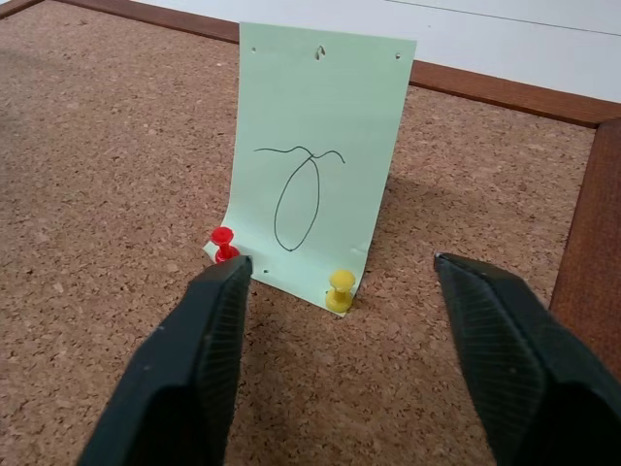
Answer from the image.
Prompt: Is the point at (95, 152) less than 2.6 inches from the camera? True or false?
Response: false

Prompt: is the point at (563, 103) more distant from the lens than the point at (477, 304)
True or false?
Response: true

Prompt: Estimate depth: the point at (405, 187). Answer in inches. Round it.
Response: 5

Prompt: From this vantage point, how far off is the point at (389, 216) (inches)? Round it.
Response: 5

